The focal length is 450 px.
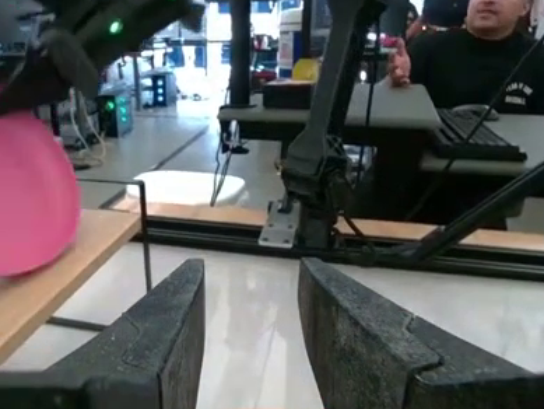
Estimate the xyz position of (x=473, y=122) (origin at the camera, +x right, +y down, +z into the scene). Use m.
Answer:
(0.472, -0.194, 1.142)

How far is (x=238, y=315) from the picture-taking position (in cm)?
53.5

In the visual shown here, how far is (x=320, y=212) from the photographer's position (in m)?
0.67

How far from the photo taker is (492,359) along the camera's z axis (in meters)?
0.07

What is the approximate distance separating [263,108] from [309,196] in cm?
43.3

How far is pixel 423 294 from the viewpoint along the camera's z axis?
0.60 metres

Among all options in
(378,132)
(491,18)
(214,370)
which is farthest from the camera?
(491,18)

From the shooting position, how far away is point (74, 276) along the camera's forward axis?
315 mm

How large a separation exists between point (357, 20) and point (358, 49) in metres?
0.04

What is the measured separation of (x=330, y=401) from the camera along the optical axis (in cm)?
8.9

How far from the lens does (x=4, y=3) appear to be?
341.1 cm

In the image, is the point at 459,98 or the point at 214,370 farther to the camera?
the point at 459,98

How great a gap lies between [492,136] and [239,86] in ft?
1.86

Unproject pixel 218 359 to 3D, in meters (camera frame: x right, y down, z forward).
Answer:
(-0.056, 0.159, 0.463)

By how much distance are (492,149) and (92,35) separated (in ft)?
2.75

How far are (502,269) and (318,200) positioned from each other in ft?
0.85

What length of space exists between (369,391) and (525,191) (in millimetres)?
638

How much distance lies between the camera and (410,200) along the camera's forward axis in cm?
99.7

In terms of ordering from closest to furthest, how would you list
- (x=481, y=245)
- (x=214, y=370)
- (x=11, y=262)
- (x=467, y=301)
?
(x=11, y=262)
(x=214, y=370)
(x=467, y=301)
(x=481, y=245)

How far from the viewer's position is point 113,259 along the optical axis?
644 millimetres

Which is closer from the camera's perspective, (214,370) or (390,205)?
(214,370)

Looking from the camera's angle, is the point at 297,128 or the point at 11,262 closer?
the point at 11,262

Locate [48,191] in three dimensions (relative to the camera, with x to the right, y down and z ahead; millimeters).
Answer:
(-199, -12, 380)
